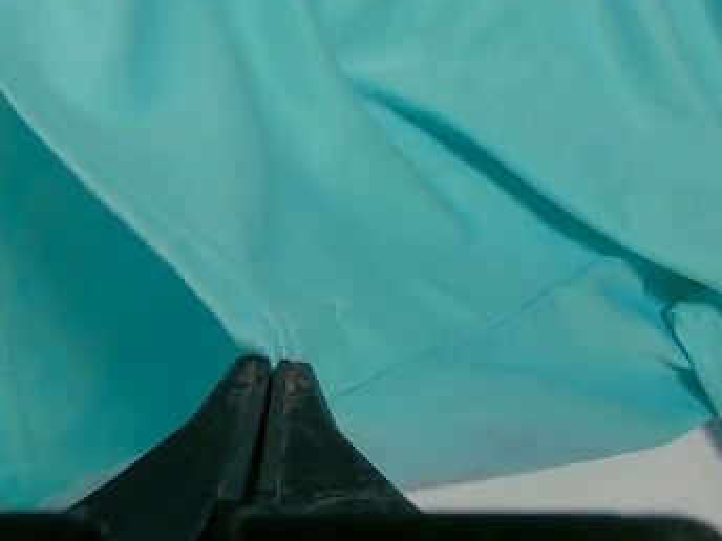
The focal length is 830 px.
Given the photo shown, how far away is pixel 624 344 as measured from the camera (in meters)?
0.376

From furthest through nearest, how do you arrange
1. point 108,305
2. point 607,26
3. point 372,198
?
1. point 607,26
2. point 372,198
3. point 108,305

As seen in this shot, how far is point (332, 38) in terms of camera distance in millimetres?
321

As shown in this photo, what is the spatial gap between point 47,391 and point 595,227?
23.3cm

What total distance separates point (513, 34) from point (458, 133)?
0.054 m

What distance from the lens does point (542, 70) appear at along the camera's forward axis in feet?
1.193

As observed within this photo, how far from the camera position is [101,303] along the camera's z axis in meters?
0.283

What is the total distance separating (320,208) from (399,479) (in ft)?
0.367

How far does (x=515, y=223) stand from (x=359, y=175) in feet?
0.251

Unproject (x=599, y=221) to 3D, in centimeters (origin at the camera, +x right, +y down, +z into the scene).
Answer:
(10.1, -2.1, 36.1)

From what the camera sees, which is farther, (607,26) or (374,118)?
(607,26)

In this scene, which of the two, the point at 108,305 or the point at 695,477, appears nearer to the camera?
the point at 108,305

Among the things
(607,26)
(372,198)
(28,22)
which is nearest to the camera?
(28,22)

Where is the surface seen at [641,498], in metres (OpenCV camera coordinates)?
(0.128, 0.104, 0.384)

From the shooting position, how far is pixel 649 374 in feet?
1.258

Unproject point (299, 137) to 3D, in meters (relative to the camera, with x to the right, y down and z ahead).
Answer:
(-0.023, -0.050, 0.310)

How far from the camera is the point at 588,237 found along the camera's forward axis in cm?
36.9

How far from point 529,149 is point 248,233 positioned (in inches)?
5.10

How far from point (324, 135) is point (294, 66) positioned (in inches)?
1.10

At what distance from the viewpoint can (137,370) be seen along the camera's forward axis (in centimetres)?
28.8

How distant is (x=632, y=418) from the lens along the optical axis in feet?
1.243

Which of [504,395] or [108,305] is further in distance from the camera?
[504,395]

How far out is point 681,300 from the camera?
38.9cm
